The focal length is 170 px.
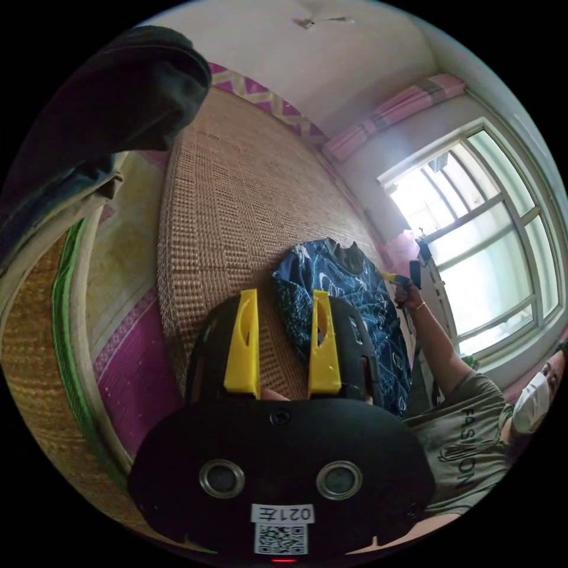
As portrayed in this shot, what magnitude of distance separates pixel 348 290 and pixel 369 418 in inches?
11.74

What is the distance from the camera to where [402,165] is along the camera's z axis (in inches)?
38.78

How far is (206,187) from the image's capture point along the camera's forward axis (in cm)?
19.0

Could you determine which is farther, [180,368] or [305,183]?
[305,183]

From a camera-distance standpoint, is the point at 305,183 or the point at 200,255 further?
the point at 305,183

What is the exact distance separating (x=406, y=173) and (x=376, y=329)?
1.542m

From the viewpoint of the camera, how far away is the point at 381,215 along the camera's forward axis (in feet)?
3.924

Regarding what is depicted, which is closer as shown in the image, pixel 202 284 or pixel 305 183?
pixel 202 284

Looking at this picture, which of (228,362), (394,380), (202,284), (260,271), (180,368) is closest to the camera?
(228,362)

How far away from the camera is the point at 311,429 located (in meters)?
0.042

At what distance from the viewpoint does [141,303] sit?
10.9cm

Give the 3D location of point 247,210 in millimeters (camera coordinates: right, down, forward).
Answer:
(-58, -117, 230)

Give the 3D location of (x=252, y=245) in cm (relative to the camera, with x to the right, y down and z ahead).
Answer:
(-4.3, -5.8, 21.0)

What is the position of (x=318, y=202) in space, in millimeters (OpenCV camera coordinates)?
(99, -272, 473)

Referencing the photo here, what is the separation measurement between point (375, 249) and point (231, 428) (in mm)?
947

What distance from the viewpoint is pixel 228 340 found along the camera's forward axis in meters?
0.080

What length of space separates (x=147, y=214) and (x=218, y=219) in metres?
0.085

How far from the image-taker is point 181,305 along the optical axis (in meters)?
0.127

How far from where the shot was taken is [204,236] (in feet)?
0.540

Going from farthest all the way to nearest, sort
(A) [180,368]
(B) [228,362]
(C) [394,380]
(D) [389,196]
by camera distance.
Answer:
(D) [389,196], (C) [394,380], (A) [180,368], (B) [228,362]

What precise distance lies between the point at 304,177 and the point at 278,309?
523 mm

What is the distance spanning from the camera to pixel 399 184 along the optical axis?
109.0 centimetres

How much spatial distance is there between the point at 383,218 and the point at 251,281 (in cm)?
144.3
